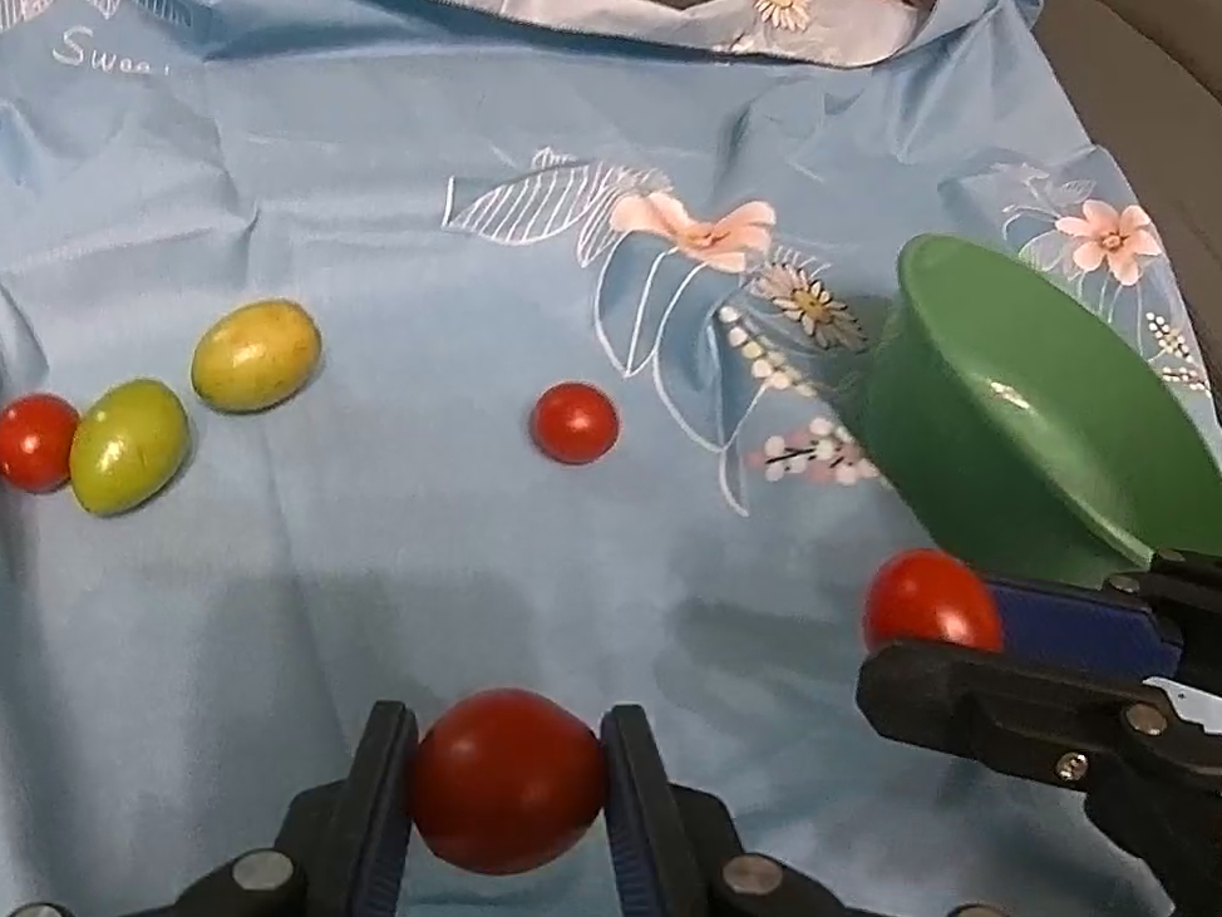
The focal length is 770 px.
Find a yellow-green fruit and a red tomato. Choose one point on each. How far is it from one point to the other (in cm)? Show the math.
Yellow-green fruit: at (261, 350), depth: about 23.2 cm
Red tomato: at (504, 775), depth: about 10.2 cm
Difference across the image: about 12.2 cm
Depth difference = 23.2 - 10.2 = 13.0 cm
Straight-line distance = sqrt(difference across the image^2 + depth difference^2) = sqrt(12.2^2 + 13.0^2) = 17.8 cm
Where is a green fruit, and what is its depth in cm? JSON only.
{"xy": [128, 447], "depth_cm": 20.1}
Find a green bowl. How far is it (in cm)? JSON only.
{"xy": [1041, 487], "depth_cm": 20.9}
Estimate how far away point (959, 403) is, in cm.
22.9
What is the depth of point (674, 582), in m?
0.244
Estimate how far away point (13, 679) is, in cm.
16.1
